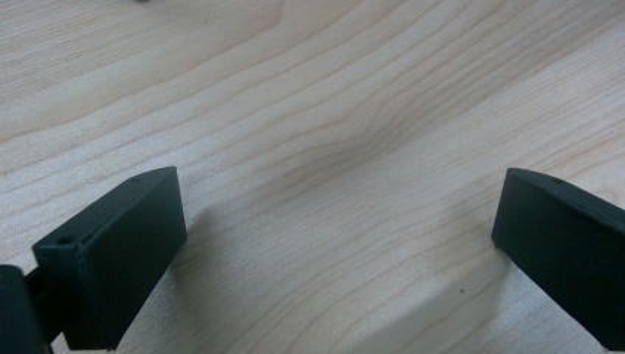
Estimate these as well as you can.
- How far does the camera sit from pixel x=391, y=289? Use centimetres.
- Estimated at 12.2 centimetres.
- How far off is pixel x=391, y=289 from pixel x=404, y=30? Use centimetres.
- The distance is about 12.5 centimetres.
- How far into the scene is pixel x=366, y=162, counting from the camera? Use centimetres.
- Roughly 13.9 centimetres.
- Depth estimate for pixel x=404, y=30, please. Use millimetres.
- It's 162 millimetres away.
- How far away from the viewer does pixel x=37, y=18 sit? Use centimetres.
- I'd estimate 16.4 centimetres.
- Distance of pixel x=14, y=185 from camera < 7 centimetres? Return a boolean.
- false
